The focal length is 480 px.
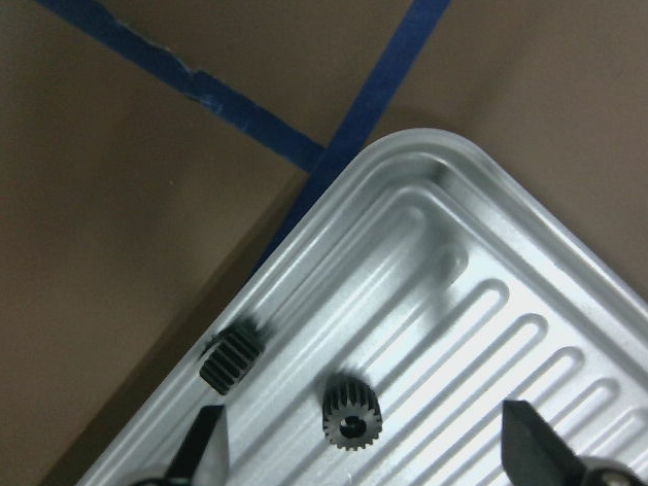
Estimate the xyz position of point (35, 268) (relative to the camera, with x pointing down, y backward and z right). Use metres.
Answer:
(0.009, -0.171, -0.103)

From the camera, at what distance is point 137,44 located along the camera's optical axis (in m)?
0.15

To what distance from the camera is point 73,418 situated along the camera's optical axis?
186 mm

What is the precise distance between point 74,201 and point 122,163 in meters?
0.02

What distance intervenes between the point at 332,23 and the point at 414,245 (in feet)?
0.25

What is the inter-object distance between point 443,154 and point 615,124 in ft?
0.19

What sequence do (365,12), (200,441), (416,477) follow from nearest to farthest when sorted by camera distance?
(200,441), (365,12), (416,477)

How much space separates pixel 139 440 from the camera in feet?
0.60

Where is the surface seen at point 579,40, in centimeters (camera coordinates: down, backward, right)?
(-6.4, -15.0, 8.0)

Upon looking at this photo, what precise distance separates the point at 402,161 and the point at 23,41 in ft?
0.42

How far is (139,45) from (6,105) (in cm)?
4.9

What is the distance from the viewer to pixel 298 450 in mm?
187

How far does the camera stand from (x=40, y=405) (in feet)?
0.61

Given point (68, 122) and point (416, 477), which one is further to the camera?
point (416, 477)

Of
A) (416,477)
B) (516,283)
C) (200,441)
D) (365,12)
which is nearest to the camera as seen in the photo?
(200,441)

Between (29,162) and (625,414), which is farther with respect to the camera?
(625,414)

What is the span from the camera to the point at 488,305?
171 mm

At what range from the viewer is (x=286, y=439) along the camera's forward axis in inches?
7.32

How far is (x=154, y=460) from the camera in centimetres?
18.8

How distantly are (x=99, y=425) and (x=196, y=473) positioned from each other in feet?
0.31

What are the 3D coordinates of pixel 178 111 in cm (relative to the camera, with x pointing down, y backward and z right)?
(-4.3, -15.6, -4.7)

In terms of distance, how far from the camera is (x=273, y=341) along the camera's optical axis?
17.5cm
